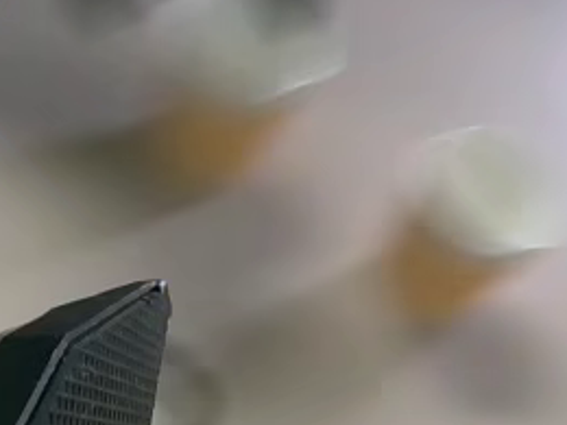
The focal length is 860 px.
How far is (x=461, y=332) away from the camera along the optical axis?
1.440 ft

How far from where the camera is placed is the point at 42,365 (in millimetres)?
76

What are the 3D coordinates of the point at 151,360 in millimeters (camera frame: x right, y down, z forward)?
(-15, 17, 100)

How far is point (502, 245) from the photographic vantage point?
383 mm

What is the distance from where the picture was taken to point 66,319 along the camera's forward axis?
8.8 centimetres

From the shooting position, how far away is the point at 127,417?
0.092 metres

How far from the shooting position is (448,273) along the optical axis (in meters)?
0.392

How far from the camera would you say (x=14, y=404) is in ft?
0.237

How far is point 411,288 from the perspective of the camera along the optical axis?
0.416m

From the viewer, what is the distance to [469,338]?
439mm
